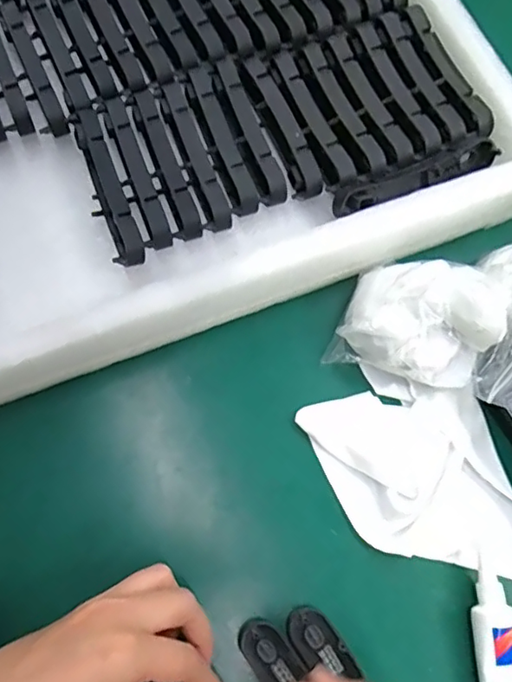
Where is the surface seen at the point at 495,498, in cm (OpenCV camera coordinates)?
(15.5, 10.5, 37.8)

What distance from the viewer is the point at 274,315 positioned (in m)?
0.41

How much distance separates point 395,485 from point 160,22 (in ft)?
1.25

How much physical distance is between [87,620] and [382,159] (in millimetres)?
348

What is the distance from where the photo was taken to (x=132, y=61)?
42.1 cm

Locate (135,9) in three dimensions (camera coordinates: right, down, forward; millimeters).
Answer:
(-96, -256, 440)

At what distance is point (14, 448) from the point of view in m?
0.36

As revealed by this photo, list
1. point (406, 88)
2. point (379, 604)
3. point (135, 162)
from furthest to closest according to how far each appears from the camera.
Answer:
point (406, 88)
point (135, 162)
point (379, 604)

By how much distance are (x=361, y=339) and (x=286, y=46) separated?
23.6cm

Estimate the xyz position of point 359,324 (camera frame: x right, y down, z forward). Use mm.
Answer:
(67, -10, 384)

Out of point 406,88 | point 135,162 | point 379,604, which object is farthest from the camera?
point 406,88

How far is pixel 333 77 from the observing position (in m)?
0.43

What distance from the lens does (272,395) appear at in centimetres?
38.7

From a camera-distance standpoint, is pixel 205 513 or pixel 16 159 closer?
pixel 205 513

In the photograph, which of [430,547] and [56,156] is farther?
[56,156]

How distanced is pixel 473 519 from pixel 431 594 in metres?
0.06

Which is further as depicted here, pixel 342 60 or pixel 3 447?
pixel 342 60

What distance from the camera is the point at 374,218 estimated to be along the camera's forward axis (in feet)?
1.25

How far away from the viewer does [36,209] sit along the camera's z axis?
1.319 feet

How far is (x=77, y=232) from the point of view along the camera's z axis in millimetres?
393

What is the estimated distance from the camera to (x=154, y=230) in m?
0.37

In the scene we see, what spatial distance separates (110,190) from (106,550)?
24.0 cm

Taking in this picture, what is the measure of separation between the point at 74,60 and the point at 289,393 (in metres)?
0.30
